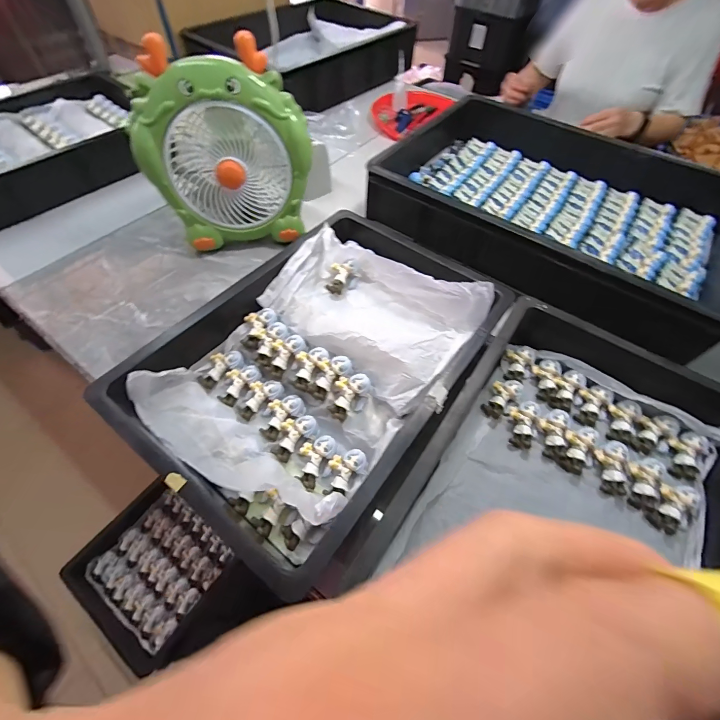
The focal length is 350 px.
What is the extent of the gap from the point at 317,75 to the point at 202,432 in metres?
0.996

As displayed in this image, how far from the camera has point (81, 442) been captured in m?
1.728

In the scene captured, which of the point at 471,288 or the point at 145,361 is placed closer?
the point at 145,361

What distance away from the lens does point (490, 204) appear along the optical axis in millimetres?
659

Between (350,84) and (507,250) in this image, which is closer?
(507,250)

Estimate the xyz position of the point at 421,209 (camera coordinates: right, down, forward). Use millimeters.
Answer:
(103, -254, 582)

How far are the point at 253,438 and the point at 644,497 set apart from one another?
1.508 feet

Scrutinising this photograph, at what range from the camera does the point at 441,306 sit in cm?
46.6

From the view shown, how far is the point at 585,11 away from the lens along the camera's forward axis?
93.9 cm

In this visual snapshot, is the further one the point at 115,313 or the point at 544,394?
the point at 115,313

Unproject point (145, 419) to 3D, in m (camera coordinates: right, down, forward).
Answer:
(-0.242, 0.066, 0.388)

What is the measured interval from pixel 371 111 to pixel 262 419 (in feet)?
2.992

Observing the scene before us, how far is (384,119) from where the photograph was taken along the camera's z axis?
93.9 cm

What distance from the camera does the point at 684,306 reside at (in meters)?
0.430

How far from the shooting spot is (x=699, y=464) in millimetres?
419

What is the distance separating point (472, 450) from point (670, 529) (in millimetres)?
216

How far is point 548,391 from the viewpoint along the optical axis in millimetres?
477

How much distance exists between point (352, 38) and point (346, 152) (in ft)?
1.797

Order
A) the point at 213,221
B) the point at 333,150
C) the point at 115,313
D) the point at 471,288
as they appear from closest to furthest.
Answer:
the point at 471,288 → the point at 115,313 → the point at 213,221 → the point at 333,150

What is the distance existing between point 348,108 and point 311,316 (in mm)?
698

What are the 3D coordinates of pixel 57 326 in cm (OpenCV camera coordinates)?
(-46.4, -5.1, 52.9)

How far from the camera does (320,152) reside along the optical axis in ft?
2.283

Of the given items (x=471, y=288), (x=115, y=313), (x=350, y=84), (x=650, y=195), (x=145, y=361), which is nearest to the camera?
(x=145, y=361)
